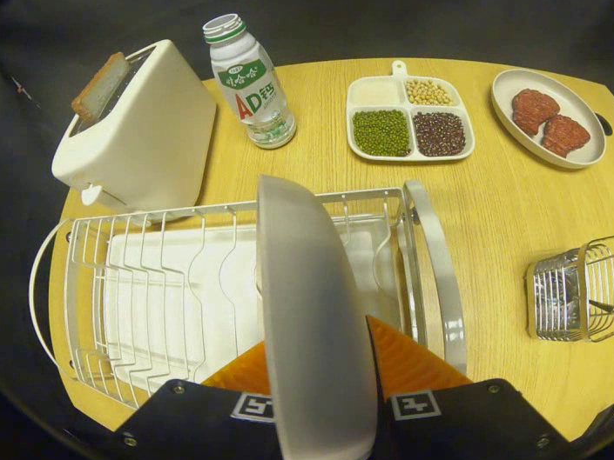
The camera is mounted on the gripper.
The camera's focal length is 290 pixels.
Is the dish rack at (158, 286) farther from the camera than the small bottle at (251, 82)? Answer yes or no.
Yes
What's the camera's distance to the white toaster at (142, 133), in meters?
0.226m
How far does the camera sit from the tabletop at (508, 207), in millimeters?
263mm
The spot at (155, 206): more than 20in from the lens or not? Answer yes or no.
No
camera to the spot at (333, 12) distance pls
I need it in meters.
0.332m
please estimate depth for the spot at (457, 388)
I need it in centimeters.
6.7cm
